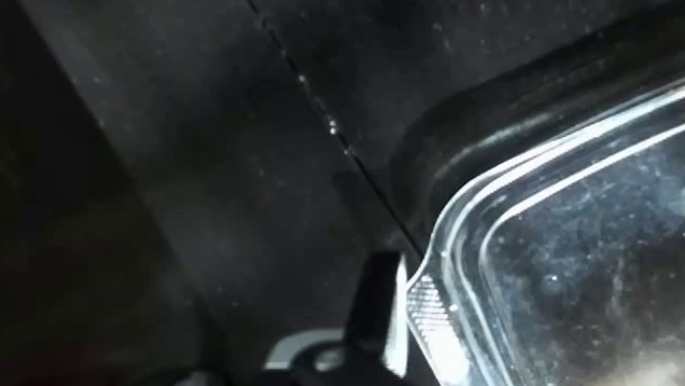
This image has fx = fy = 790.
distance the surface at column 507, row 161 and the surface at column 54, row 375
I need it in inches. Roughly is fine. Digits only. -> 5
If I drew a straight line from the surface at column 364, row 84 to the surface at column 75, row 124, how long would it be (inches)? Roughly is fine. Digits only. -> 2
How far off is the surface at column 507, row 161 from whoever took this picture (inches)? Roughly is fine. Digits only. -> 7
What distance separates the surface at column 44, row 276 from the surface at column 541, row 263 (inches)? Roughly is fine. Digits only. -> 5
Check: the surface at column 44, row 276 nearer than 10 inches to camera? Return a boolean. -> true
What's the depth of the surface at column 541, row 263 in this frame (inches)? Roughly is fine. Digits only. -> 8
hey which is further back, the surface at column 54, row 375 or the surface at column 75, row 124 -> surface at column 54, row 375
How far away does the surface at column 364, row 84 sit from the point where this was shot (inches)? Roughly is fine. Digits only. -> 7
